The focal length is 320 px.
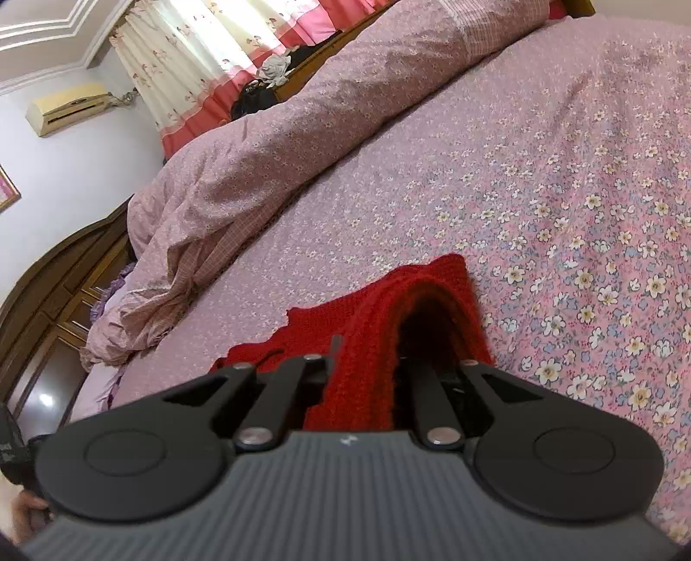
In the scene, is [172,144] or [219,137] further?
[172,144]

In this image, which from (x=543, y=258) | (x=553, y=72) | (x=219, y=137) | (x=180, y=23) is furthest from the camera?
(x=180, y=23)

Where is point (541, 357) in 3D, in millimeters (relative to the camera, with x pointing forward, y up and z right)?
(130, -44, 92)

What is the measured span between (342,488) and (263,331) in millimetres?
333

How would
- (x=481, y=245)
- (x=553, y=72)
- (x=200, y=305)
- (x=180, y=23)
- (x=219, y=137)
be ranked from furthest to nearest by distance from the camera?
(x=180, y=23) > (x=219, y=137) > (x=200, y=305) > (x=553, y=72) > (x=481, y=245)

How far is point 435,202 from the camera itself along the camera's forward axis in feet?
0.94

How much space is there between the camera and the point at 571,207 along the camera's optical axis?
0.17 m

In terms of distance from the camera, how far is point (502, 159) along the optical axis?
25.7cm

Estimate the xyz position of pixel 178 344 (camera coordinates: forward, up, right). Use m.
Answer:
(0.567, -0.160, -0.344)

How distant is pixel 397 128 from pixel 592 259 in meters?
0.43

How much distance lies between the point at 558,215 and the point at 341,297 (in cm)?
18.0

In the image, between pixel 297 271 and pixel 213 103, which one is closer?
pixel 297 271

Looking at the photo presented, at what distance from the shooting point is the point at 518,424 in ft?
0.18

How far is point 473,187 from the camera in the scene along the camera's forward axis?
10.22 inches

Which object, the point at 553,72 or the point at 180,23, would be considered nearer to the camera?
the point at 553,72

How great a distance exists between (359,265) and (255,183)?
14.57 inches

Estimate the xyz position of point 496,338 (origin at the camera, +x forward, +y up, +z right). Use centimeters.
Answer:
(15.6, -4.0, 7.8)

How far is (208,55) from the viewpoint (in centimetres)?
207.4

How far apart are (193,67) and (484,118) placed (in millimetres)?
2674

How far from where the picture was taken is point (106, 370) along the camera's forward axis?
0.87 meters

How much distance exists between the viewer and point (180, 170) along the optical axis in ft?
3.41

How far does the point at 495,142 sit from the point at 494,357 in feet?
0.75

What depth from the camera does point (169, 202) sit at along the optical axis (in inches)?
39.90
